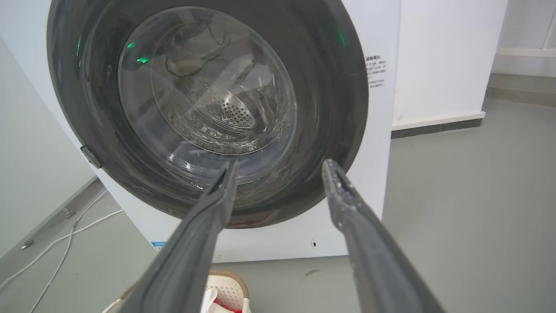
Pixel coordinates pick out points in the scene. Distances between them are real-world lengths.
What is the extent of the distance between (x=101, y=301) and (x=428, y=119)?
4.652 feet

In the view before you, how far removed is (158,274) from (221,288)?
1.699ft

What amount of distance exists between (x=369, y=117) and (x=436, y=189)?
1.887 feet

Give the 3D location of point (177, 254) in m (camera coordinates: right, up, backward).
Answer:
(-0.032, -0.032, -0.067)

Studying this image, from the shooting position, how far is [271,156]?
1.335 ft

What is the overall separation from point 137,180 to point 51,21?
0.911 feet

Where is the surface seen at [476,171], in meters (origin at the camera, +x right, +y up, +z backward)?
(0.719, -0.061, -0.746)

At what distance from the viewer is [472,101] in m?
0.90

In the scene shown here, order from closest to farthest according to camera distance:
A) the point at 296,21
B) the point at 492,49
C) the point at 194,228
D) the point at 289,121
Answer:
the point at 194,228 < the point at 296,21 < the point at 289,121 < the point at 492,49

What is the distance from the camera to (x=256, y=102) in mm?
402

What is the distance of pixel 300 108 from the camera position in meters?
0.33

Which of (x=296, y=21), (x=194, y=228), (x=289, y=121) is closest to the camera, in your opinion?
(x=194, y=228)

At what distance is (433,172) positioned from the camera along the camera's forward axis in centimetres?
78.9

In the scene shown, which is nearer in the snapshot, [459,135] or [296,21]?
[296,21]

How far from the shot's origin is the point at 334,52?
26.2cm

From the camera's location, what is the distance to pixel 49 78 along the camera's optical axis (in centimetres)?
34.5

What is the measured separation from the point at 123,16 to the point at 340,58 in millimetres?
293

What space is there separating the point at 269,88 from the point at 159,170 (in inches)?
10.62

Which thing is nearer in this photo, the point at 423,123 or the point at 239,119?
the point at 239,119

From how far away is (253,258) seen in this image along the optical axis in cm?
61.2

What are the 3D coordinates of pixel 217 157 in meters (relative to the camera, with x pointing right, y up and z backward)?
(-0.125, -0.005, -0.454)

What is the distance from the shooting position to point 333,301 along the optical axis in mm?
511
